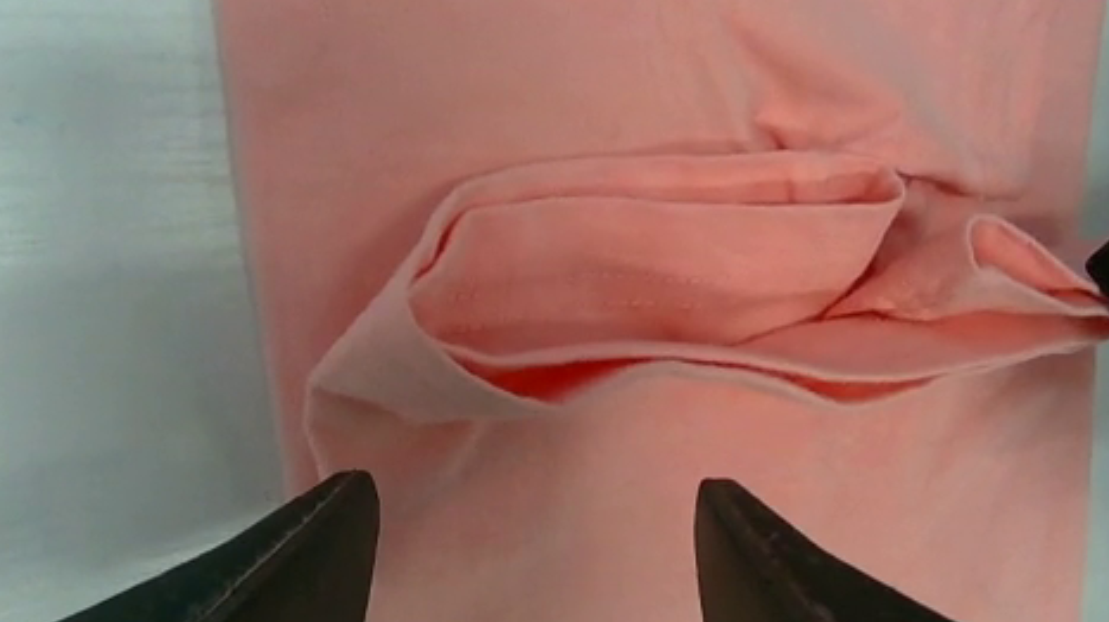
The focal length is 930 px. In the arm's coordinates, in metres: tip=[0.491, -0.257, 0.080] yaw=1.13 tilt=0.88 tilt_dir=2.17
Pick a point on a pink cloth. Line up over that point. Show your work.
Pink cloth: pixel (661, 124)
Going straight down, the gripper lands at: (441, 449)
Offset right in the image ≈ 0.046 m
Offset up in the image ≈ 0.064 m
Image right, in the arm's axes = (cos(yaw), sin(yaw)) = (cos(1.13), sin(1.13)) = (0.427, 0.904)
Image up, in the arm's axes = (-sin(yaw), cos(yaw)) = (-0.904, 0.427)
Move = offset right * image right + offset up * image up = 0.046 * (0.427, 0.904) + 0.064 * (-0.904, 0.427) = (-0.038, 0.069) m
New position = tip + move = (0.491, -0.257) + (-0.038, 0.069) = (0.453, -0.188) m
Distance to move = sqrt((-0.038)^2 + 0.069^2) = 0.079 m
Lined up to begin with (within 0.02 m)? 0.079 >= 0.02, so no
